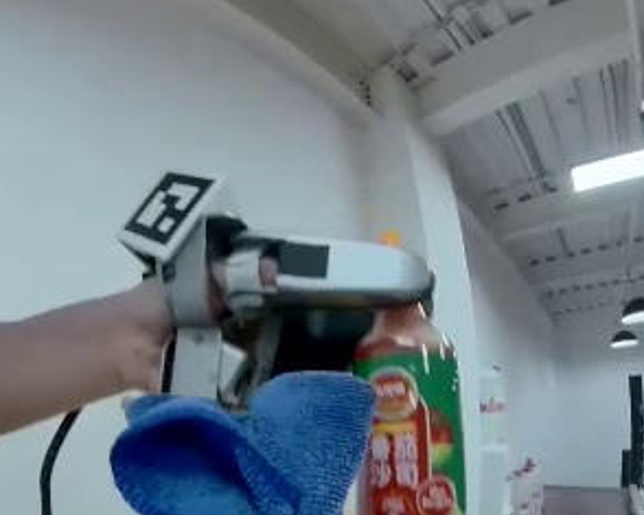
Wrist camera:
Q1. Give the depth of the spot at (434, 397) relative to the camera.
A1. 5.2 inches.

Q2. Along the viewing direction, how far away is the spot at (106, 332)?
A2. 6.6 inches.

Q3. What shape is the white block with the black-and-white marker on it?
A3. Cube-like

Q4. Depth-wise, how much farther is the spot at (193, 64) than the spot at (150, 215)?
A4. 37.8 inches.

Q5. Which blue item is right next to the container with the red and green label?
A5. Cloth

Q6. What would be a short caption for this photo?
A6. Handheld gripper beside ketchup and towel

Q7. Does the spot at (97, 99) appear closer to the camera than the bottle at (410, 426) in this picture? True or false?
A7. False.

